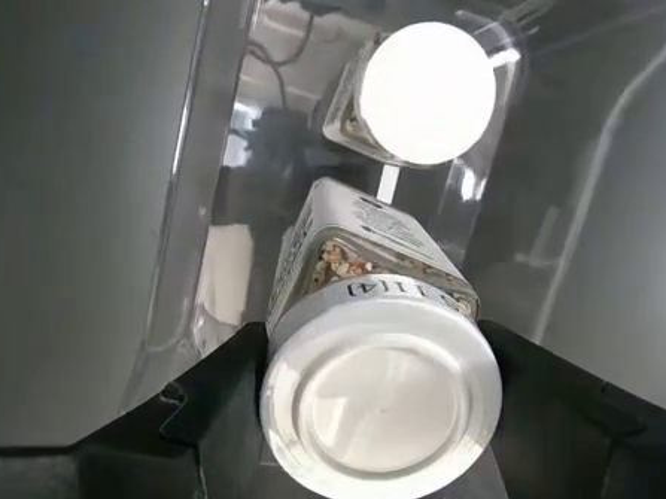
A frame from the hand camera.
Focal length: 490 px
- the white lid at pixel x=429, y=82 - width: 4.4 cm.
